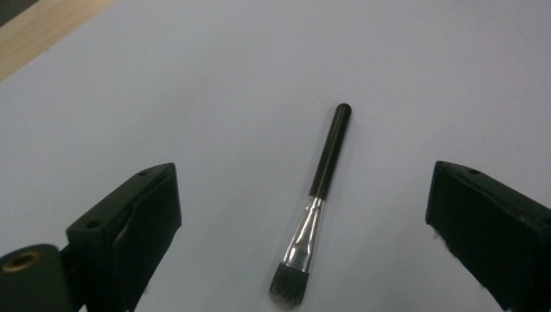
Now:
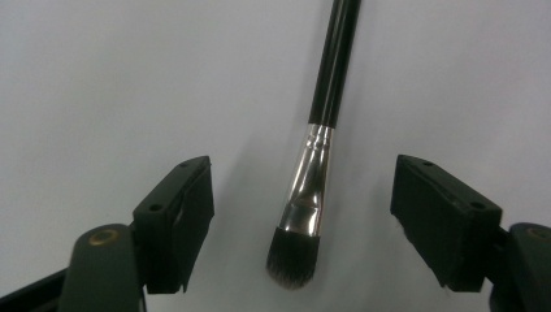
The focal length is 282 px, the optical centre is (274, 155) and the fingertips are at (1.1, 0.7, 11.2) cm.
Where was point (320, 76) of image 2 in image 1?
[319, 166]
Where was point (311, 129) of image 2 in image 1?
[309, 199]
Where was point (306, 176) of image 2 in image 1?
[303, 230]
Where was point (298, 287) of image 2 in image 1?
[290, 308]
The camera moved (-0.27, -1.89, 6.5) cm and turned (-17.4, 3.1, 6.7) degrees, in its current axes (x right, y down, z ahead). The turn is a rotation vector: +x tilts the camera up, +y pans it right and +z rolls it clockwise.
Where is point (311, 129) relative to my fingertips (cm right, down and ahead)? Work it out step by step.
Same point in image 1: (309, 199)
Lens distortion: small
Without the rotation = (309, 199) rotated by (17.4, -3.1, -6.7) degrees = (293, 109)
Shift in y = 109 - 129 = -20 px
Pixels from centre = 109 - 155 = -46 px
Depth = (focal length * move down - pixels from centre * move ahead) / shift = (282 * (-1.89) - (-46) * 6.5) / (-20) = (-532.98 - (-299)) / (-20) = -233.98 / (-20) = 11.7 cm
Right of the camera = (x - centre x) * depth / focal length = (311 - 274) * 11.7 / 282 = 1.5 cm
Down from the camera = (y - centre y) * depth / focal length = (129 - 155) * 11.7 / 282 = -1.1 cm
From the fingertips = (right, down, depth) - fingertips = (1.5, -1.1, 11.7) - (1.1, 0.7, 11.2) = (0.4, -1.8, 0.5) cm
Would closing now pinch that exact spot? maybe
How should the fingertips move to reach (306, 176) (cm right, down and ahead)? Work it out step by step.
Same point in image 1: (303, 230)
Lens distortion: small
Without the rotation = (303, 230) rotated by (17.4, -3.1, -6.7) degrees = (290, 140)
Shift in y = 140 - 176 = -36 px
Pixels from centre = 140 - 155 = -15 px
Depth = (focal length * move down - pixels from centre * move ahead) / shift = (282 * (-1.89) - (-15) * 6.5) / (-36) = (-532.98 - (-97.5)) / (-36) = -435.48 / (-36) = 12.1 cm
Right of the camera = (x - centre x) * depth / focal length = (306 - 274) * 12.1 / 282 = 1.4 cm
Down from the camera = (y - centre y) * depth / focal length = (176 - 155) * 12.1 / 282 = 0.9 cm
From the fingertips = (right, down, depth) - fingertips = (1.4, 0.9, 12.1) - (1.1, 0.7, 11.2) = (0.3, 0.2, 0.9) cm
Would closing now pinch that exact spot? maybe
